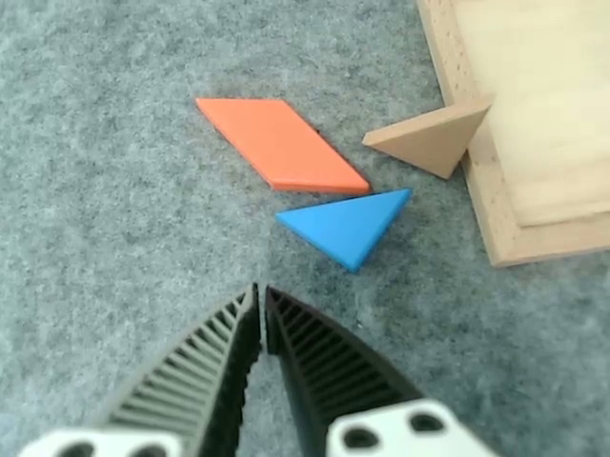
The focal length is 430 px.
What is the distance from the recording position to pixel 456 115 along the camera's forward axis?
137 millimetres

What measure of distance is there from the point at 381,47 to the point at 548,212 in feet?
0.296

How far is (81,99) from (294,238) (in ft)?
0.358

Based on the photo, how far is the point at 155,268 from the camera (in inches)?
6.29

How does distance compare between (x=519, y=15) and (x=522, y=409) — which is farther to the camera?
(x=519, y=15)

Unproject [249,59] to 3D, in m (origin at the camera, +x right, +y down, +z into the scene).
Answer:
(-0.022, -0.071, 0.179)

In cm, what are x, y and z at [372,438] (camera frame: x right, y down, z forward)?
(1.1, 3.5, 7.2)

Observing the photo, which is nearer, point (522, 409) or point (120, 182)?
point (522, 409)

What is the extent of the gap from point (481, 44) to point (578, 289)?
0.324 ft

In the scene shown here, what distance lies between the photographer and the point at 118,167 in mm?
172

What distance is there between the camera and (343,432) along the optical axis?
0.071m

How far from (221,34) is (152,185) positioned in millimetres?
71

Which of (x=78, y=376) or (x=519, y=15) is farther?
(x=519, y=15)

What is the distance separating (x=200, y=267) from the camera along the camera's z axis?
0.158m

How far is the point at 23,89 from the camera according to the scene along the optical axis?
0.606 ft

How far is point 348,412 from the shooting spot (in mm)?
80

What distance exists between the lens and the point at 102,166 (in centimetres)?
17.3

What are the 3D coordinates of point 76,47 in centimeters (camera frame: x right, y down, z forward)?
(-9.8, -8.0, 18.8)

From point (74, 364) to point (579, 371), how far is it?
0.170m

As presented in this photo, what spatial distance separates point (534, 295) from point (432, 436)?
0.095 m

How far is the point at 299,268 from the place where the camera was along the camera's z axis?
0.155 metres
